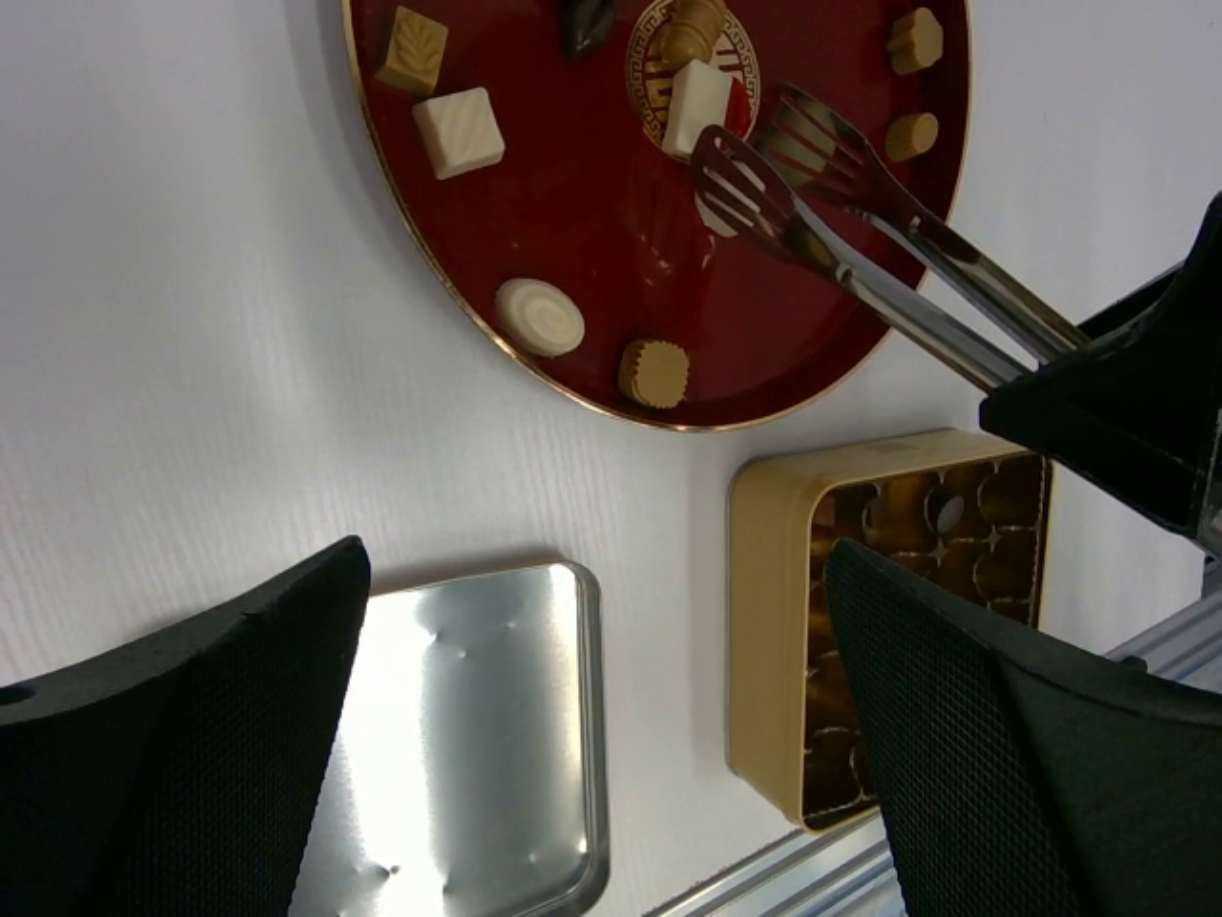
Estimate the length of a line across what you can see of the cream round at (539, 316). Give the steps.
Real size ≈ 3.8 cm
Edge pixels: (506, 283), (573, 350)
Size in the image = sqrt((573 - 506)^2 + (350 - 283)^2) = 95 px
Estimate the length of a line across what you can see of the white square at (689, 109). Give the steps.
Real size ≈ 2.5 cm
Edge pixels: (668, 106), (726, 115)
Size in the image = sqrt((726 - 668)^2 + (115 - 106)^2) = 59 px
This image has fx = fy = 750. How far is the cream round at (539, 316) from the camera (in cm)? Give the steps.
Distance from the camera = focal length * real size / size in the image = 750 * 3.8 / 95 = 30.0 cm
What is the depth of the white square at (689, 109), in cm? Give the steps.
Distance from the camera = focal length * real size / size in the image = 750 * 2.5 / 59 = 31.8 cm
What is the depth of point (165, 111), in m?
0.238
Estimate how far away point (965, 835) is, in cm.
9.3
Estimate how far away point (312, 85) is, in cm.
25.6
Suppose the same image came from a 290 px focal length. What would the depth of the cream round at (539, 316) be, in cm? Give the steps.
Distance from the camera = focal length * real size / size in the image = 290 * 3.8 / 95 = 11.6 cm
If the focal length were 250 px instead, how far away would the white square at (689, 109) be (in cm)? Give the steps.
Distance from the camera = focal length * real size / size in the image = 250 * 2.5 / 59 = 10.6 cm
